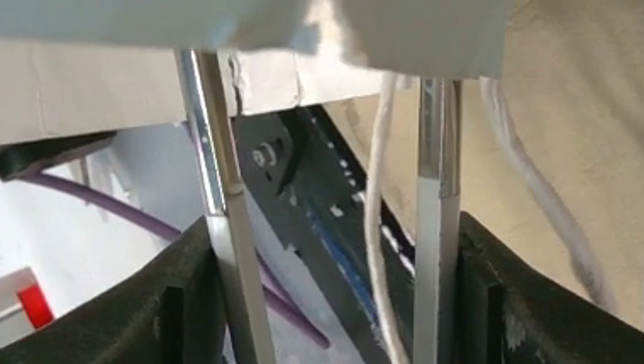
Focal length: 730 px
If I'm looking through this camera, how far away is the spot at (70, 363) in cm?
About 7.5 cm
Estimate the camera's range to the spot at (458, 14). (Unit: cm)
About 8.1 cm
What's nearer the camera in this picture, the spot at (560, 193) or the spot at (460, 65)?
The spot at (460, 65)
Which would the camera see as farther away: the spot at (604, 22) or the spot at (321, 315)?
The spot at (321, 315)
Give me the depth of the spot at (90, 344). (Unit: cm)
About 8.2 cm
